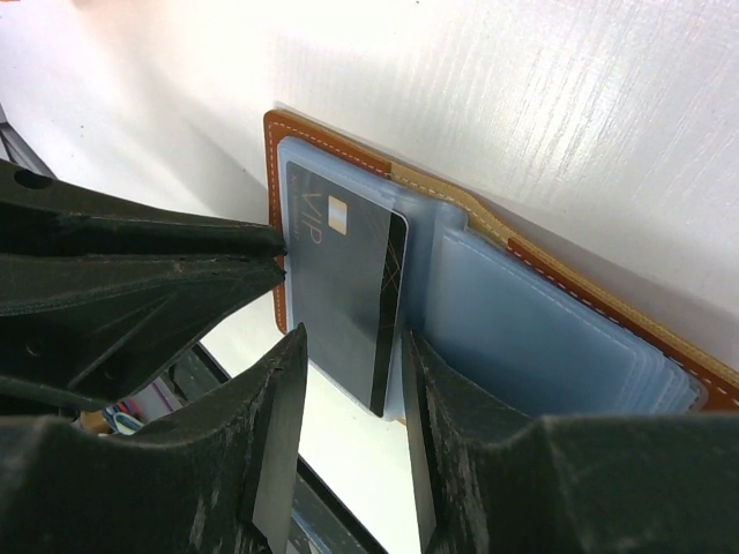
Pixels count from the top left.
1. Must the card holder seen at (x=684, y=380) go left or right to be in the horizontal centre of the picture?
Left.
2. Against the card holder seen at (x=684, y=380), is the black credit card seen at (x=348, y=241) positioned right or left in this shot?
Left.
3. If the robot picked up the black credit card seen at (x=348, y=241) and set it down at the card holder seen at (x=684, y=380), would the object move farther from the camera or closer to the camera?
Closer.
